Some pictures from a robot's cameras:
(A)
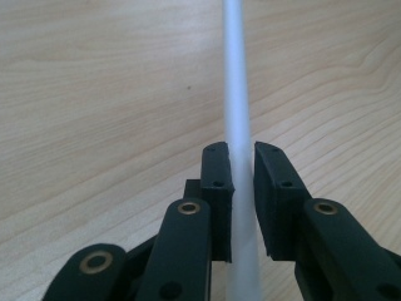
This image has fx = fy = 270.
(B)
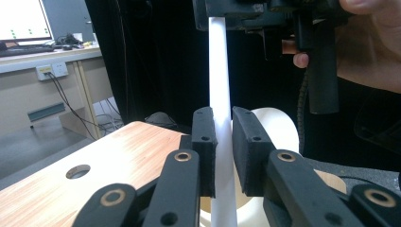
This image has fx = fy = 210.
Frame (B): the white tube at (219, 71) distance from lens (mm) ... 125
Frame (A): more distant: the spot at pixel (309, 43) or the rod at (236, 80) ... spot at pixel (309, 43)
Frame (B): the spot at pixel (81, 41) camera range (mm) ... 1708
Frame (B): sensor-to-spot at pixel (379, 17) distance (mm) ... 150
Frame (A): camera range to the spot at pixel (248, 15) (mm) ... 242
